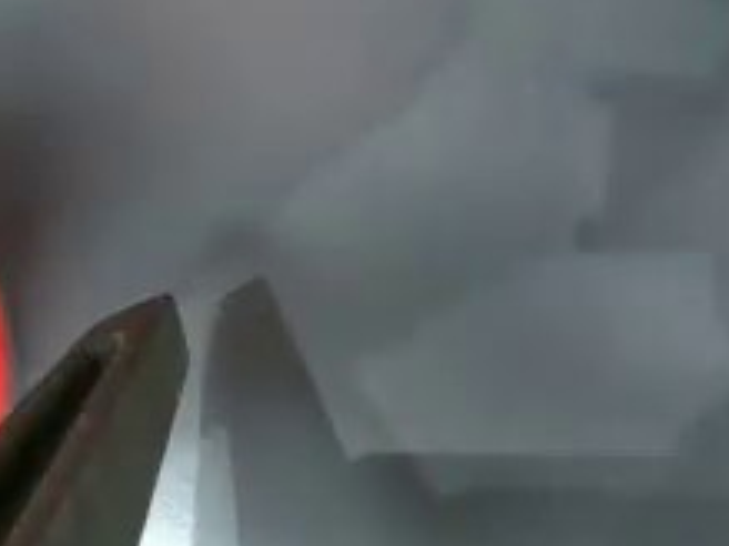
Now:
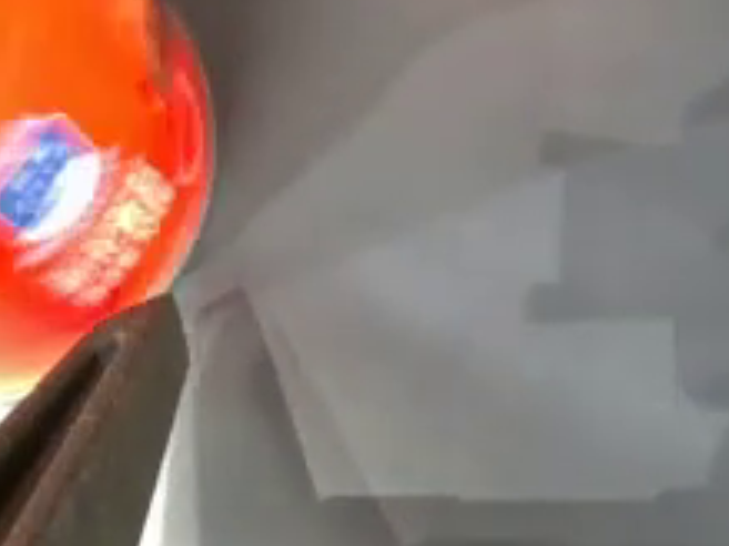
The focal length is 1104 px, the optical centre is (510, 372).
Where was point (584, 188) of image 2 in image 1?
[140, 282]
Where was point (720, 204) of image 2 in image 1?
[278, 280]
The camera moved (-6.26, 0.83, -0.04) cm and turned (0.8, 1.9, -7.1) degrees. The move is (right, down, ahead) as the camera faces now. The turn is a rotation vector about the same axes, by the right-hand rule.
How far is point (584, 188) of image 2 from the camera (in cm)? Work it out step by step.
Match in image 1: (140, 282)
Lens distortion: small
Corrected for the turn = (140, 282) rotated by (-0.8, -1.9, 7.1) degrees = (113, 249)
Shift in x = 113 − 584 = -471 px
Pixels from centre = 113 − 510 = -397 px
Depth = (focal length × move right − pixels from centre × move ahead) / shift = (1104 × (-6.26) − (-397) × (-0.04)) / (-471) = (-6911.04 − 15.88) / (-471) = -6926.92 / (-471) = 14.7 cm
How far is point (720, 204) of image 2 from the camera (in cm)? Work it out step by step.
Match in image 1: (278, 280)
Lens distortion: small
Corrected for the turn = (278, 280) rotated by (-0.8, -1.9, 7.1) degrees = (252, 264)
Shift in x = 252 − 720 = -468 px
Pixels from centre = 252 − 510 = -258 px
Depth = (focal length × move right − pixels from centre × move ahead) / shift = (1104 × (-6.26) − (-258) × (-0.04)) / (-468) = (-6911.04 − 10.32) / (-468) = -6921.36 / (-468) = 14.8 cm
